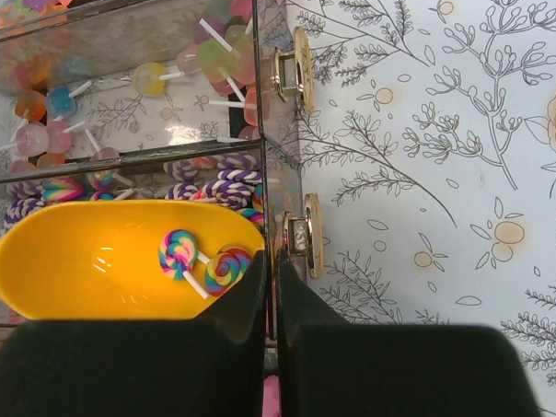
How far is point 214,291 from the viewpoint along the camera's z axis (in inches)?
6.83

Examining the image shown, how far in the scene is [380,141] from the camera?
19.6 cm

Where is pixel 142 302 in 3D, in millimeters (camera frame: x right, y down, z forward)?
(-69, 47, 181)

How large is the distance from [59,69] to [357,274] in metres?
0.232

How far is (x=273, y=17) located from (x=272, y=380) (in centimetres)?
16.9

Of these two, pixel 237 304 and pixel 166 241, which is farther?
pixel 166 241

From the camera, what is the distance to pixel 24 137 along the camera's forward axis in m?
0.249

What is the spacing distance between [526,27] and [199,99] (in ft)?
0.594

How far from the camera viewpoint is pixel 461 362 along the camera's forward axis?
3.2 cm

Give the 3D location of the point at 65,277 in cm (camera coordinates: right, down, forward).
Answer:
(-10.5, 3.4, 17.6)

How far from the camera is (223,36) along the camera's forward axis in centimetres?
20.2

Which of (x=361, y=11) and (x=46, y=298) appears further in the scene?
(x=361, y=11)

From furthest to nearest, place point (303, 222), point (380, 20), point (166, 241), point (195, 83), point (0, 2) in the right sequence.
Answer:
1. point (0, 2)
2. point (195, 83)
3. point (380, 20)
4. point (166, 241)
5. point (303, 222)

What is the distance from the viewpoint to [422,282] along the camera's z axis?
18.6 centimetres

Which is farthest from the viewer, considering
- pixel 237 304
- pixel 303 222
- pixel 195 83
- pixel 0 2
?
pixel 0 2

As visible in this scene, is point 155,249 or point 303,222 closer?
point 303,222

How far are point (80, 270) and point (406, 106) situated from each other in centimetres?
18.9

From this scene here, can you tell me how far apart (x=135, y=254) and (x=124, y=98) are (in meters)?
0.120

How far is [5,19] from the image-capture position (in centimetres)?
27.5

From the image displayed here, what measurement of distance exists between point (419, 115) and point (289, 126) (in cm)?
6.9

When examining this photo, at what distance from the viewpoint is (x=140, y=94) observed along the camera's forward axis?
0.241 m

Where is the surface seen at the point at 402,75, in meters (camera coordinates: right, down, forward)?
(0.067, -0.072, 0.195)

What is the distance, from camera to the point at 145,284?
0.183 metres
